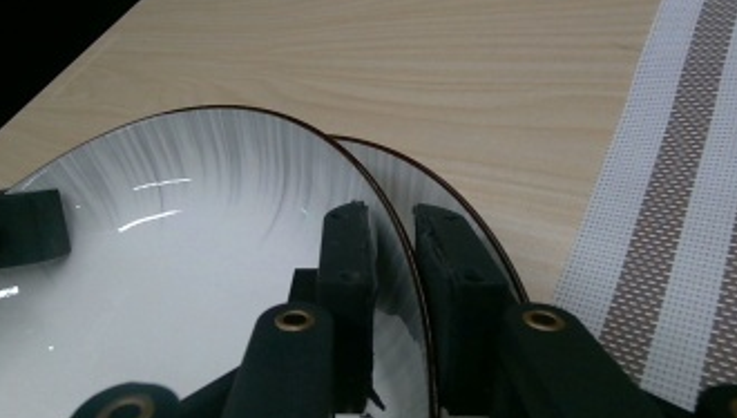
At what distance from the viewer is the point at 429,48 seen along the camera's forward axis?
0.240 meters

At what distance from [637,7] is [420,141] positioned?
10.5 centimetres

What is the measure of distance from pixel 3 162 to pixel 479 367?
40.2 centimetres

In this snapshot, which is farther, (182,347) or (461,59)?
(461,59)

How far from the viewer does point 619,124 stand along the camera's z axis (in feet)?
0.559

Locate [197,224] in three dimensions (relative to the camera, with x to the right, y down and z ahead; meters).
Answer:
(-0.061, 0.006, 0.171)

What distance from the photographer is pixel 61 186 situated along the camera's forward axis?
0.168 meters

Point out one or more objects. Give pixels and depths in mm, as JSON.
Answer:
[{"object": "top plate", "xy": [152, 280], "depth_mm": 172}]

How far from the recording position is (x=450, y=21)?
0.813ft

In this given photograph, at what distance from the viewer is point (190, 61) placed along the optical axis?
33.4 cm

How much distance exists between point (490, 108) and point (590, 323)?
97 millimetres

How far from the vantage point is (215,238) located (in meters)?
0.168

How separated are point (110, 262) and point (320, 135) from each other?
10.3cm

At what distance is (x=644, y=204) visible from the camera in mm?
149

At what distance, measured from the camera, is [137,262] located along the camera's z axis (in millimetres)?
173

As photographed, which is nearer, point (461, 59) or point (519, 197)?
point (519, 197)

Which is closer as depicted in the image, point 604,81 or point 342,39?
point 604,81

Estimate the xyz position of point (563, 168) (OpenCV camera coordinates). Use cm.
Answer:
(6.6, -1.4, 16.8)
